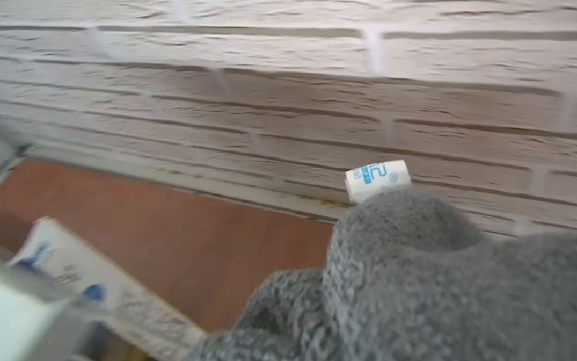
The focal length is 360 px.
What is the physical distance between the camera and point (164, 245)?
0.589 metres

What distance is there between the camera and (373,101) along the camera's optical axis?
1.020 feet

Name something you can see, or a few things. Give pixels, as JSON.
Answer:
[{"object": "small white tag", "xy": [377, 180]}, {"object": "cloth", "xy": [441, 332]}]

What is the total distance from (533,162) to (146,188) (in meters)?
0.583

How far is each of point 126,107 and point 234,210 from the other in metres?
0.191

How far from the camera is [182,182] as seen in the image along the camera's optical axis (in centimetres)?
61.0

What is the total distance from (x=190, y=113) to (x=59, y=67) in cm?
16.6

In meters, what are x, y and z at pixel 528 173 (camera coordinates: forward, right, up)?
(0.298, 0.221, 0.005)

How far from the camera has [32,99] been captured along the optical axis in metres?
0.591

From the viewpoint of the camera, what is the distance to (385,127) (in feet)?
1.087

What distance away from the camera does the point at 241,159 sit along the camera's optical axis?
1.612 feet

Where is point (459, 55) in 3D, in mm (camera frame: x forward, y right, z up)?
(236, 123, 84)

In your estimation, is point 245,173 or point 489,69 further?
point 245,173

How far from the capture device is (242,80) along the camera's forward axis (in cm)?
36.2

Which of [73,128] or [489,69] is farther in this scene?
[73,128]

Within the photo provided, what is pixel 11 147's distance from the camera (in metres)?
0.787

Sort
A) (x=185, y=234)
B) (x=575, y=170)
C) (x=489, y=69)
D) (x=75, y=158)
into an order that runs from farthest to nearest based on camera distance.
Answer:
(x=75, y=158) → (x=185, y=234) → (x=575, y=170) → (x=489, y=69)

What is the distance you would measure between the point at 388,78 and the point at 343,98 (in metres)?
0.053
